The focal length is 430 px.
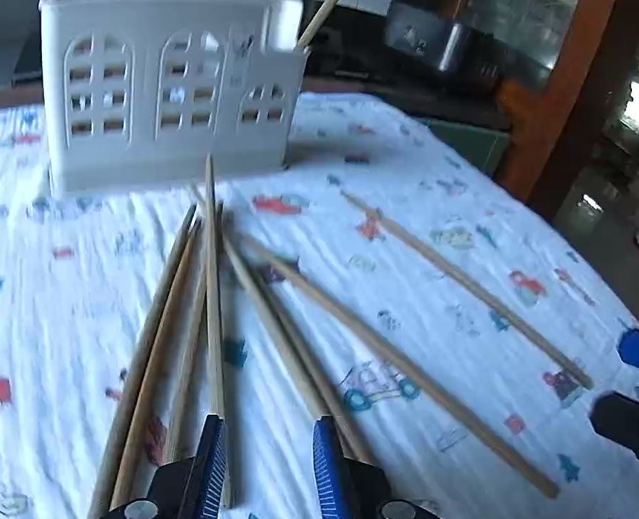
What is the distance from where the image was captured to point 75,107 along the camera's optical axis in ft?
0.778

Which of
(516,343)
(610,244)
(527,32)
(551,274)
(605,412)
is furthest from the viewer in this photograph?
(610,244)

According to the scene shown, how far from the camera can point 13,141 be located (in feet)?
1.061

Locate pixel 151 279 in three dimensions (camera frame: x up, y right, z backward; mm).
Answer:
(-10, -92, -226)

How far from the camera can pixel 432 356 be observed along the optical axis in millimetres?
236

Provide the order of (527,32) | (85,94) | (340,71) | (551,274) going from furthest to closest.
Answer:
(527,32), (340,71), (551,274), (85,94)

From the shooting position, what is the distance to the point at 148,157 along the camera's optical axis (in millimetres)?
287

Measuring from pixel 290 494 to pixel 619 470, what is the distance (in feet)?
0.706

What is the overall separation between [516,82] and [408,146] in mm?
779

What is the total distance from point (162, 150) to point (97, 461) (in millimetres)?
219

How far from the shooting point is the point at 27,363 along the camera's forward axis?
16.2 centimetres

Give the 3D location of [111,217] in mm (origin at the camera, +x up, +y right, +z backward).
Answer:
(31, -136, -261)

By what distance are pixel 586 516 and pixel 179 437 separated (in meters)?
0.218

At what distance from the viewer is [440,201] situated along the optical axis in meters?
0.410

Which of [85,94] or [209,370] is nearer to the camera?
[209,370]

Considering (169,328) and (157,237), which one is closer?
(169,328)

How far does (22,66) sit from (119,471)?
71.9 centimetres

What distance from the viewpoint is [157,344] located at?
0.187m

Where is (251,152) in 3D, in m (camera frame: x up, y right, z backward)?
(0.086, -0.052, -0.334)

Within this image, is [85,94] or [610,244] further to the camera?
[610,244]

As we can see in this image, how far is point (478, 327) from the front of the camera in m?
0.268

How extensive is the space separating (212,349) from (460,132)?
90.7cm

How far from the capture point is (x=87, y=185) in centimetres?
27.5
